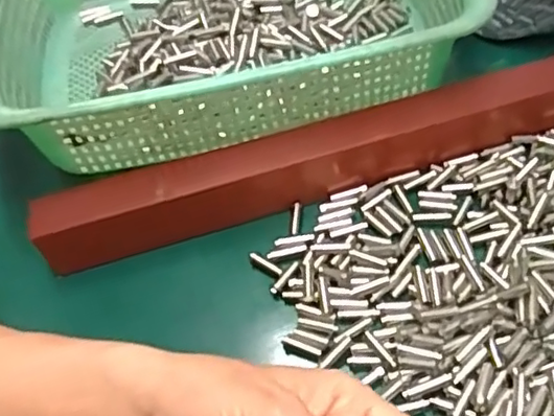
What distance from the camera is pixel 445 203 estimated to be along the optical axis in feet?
1.13

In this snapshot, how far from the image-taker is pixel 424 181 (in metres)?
0.36

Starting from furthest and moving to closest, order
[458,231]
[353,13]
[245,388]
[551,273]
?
[353,13]
[458,231]
[551,273]
[245,388]

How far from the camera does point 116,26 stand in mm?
479

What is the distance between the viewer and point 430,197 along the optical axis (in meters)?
0.35

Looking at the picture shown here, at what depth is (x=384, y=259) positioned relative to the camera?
1.078 ft

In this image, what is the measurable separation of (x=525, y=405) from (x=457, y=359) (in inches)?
1.37

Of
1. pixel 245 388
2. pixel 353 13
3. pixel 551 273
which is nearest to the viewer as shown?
pixel 245 388

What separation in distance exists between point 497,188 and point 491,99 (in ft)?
0.17

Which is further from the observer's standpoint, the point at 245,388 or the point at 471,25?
the point at 471,25

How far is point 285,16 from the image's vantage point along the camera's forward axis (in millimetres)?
441

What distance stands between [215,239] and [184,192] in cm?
3.8

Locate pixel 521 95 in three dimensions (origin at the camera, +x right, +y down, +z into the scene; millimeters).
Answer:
(142, -65, 352)

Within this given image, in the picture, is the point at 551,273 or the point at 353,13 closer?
the point at 551,273

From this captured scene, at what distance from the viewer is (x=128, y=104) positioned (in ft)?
1.03

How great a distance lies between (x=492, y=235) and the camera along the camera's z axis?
32.7cm

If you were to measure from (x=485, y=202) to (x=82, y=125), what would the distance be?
8.62 inches

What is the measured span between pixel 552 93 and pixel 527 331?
150mm

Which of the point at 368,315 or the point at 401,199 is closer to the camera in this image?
the point at 368,315

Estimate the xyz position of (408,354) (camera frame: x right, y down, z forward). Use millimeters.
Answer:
(61, 68, 291)

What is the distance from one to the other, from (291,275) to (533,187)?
0.469 feet

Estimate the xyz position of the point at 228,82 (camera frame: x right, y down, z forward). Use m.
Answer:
(-0.023, -0.063, 0.316)

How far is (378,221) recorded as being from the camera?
345mm
